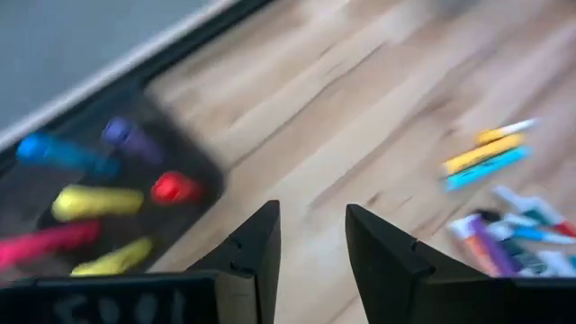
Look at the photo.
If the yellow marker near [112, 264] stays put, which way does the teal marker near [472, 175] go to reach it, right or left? left
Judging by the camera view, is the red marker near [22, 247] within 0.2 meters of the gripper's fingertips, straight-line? No.
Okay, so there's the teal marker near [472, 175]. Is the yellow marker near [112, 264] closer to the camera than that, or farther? closer
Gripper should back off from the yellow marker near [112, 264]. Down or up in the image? up
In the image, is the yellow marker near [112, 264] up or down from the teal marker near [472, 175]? down
